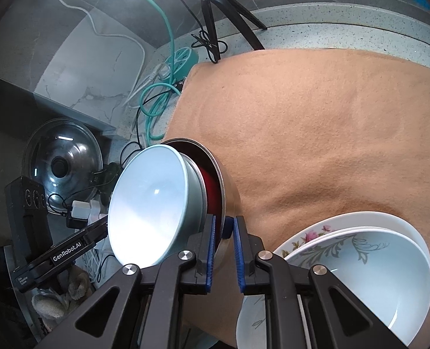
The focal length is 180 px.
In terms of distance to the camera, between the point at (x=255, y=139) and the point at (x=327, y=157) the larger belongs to the point at (x=255, y=139).
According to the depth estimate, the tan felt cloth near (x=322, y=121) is 16.4 centimetres from the camera.
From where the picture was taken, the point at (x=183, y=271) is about 7.2 centimetres away.
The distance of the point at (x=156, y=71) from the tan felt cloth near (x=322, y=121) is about 36.6 centimetres.
